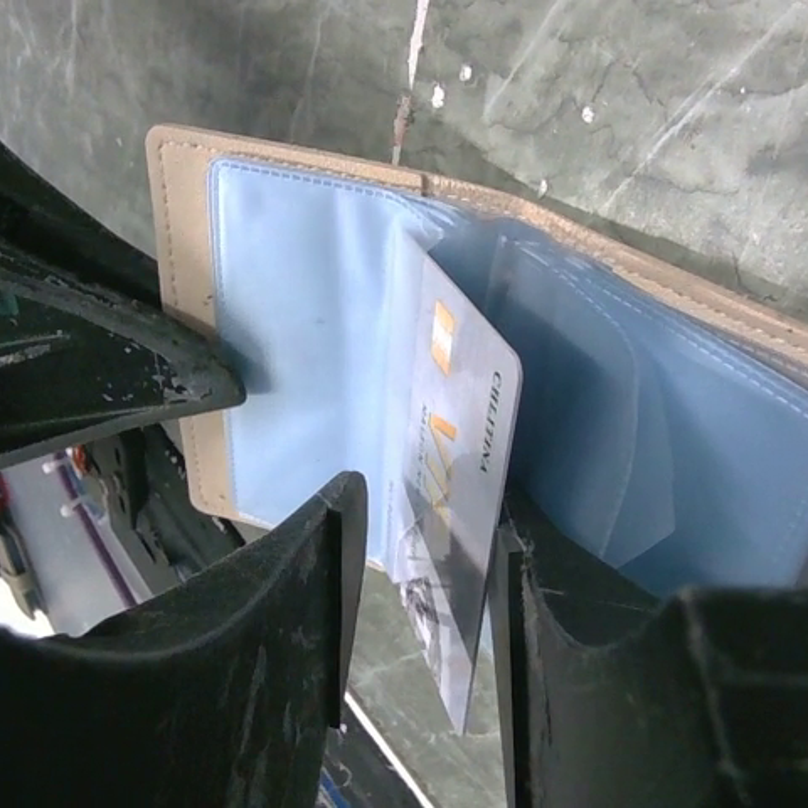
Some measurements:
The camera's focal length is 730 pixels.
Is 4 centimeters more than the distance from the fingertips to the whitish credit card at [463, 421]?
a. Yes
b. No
a
